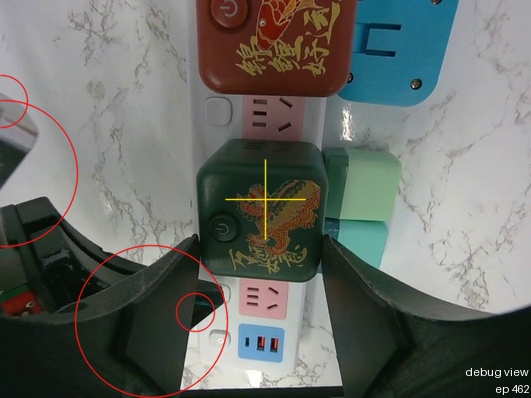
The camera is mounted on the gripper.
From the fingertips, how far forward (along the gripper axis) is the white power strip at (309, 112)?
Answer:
roughly 6.4 centimetres
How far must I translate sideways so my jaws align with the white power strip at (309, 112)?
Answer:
right by 2.6 centimetres
